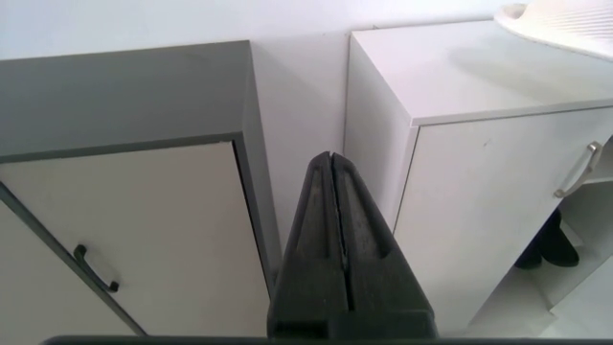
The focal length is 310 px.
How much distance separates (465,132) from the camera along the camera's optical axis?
0.37 meters

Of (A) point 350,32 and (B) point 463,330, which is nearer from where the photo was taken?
(A) point 350,32

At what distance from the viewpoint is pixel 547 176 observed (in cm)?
43.9

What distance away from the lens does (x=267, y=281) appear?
538mm

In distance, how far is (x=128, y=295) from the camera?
0.51 m

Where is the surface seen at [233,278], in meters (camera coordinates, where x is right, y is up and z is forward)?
(-0.124, -0.168, 0.517)

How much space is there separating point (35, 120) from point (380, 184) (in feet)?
1.51

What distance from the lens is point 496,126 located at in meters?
0.37

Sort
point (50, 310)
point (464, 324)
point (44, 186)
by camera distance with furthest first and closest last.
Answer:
point (464, 324) → point (50, 310) → point (44, 186)

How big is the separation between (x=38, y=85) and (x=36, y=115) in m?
0.10

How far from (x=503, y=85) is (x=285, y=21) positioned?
1.173ft

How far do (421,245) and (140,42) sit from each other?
59.3cm

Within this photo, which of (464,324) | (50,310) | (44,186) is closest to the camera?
(44,186)

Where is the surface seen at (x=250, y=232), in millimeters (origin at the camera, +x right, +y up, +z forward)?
(-82, -79, 446)

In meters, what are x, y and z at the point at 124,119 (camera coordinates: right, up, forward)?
(-0.217, 0.069, 0.364)

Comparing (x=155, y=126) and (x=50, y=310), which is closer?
(x=155, y=126)

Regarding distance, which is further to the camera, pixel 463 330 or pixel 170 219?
pixel 463 330

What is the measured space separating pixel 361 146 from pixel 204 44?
0.33 metres

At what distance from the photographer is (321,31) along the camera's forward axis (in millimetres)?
555

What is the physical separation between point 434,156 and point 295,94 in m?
0.34

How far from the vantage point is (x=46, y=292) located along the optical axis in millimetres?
478

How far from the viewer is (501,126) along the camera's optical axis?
1.207ft

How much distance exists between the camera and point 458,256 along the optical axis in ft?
1.82
